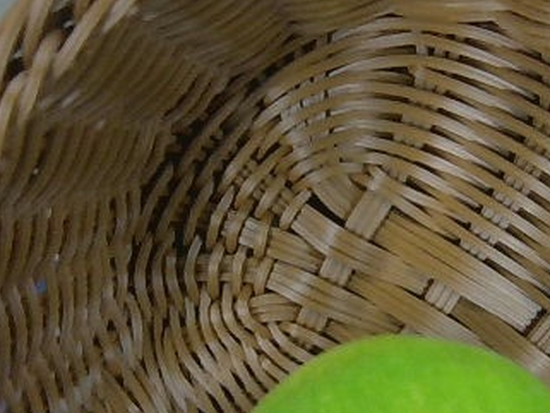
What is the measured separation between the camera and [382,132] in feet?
0.705

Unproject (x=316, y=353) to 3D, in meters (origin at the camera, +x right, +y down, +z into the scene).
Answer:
(0.012, 0.043, 0.233)

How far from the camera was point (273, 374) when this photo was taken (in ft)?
0.766

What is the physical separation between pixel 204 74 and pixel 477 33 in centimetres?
7.1

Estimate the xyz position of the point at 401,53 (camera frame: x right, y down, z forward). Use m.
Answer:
(0.033, -0.040, 0.207)

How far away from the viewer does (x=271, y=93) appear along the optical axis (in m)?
0.211

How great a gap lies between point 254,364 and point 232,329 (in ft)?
0.042

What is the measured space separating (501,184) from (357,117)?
0.044 m

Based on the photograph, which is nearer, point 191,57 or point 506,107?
point 191,57

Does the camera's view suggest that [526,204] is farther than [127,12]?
Yes

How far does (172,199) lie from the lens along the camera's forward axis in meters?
0.221

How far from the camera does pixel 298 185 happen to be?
0.722 feet

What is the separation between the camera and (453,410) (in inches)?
5.03

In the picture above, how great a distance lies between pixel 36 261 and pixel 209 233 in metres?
0.047

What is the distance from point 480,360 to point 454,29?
9.6 centimetres

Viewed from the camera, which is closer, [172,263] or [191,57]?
[191,57]

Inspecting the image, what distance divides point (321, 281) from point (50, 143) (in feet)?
0.284

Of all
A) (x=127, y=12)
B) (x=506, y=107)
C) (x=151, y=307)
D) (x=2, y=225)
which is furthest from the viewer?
(x=151, y=307)

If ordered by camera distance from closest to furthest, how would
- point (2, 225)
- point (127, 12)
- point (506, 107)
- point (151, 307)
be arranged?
point (127, 12) → point (2, 225) → point (506, 107) → point (151, 307)

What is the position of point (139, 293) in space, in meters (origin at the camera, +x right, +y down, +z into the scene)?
(-0.038, 0.025, 0.230)

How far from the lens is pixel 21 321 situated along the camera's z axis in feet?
0.646

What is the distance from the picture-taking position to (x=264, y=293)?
0.751ft

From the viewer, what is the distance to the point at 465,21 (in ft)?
0.664
